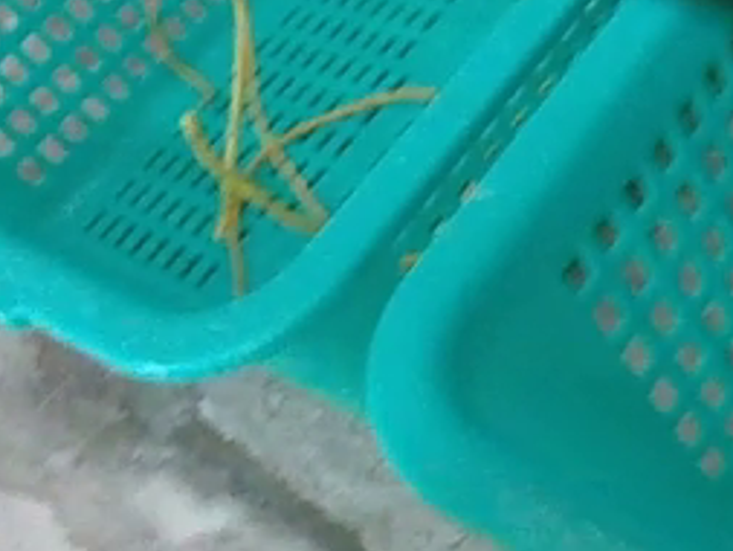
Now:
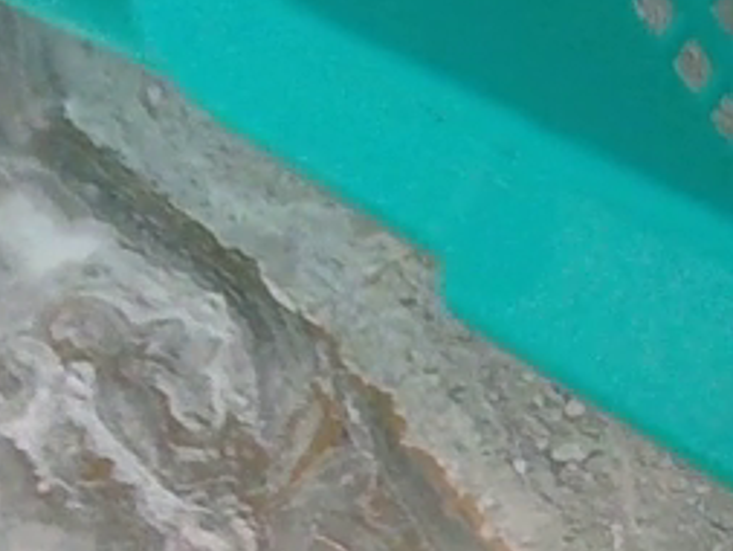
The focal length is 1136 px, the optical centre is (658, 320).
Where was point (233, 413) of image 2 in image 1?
out of view
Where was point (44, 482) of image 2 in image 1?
out of view
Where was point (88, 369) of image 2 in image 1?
out of view
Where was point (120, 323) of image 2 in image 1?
out of view
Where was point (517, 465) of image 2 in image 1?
out of view
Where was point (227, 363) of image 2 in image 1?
out of view
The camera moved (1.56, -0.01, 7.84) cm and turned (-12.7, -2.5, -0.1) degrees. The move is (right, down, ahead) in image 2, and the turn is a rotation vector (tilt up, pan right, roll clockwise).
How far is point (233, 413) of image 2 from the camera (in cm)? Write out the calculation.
Match in image 1: out of view, so can't triangulate
Estimated depth ≈ 21.4 cm
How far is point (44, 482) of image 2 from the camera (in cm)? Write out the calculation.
Match in image 1: out of view, so can't triangulate
Estimated depth ≈ 22.1 cm
